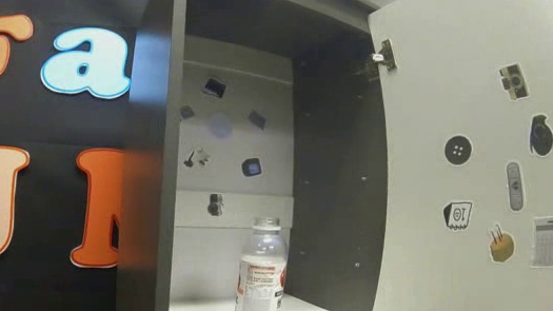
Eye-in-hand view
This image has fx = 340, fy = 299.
### What distance separates pixel 124,55 from the camera?
~79 centimetres

### i need the depth for pixel 328,122
~68 centimetres

### Is the camera more than 20 centimetres away from pixel 426,35?
Yep

### Is pixel 408,26 or is pixel 156,299 the farther one from the camera?
Pixel 408,26

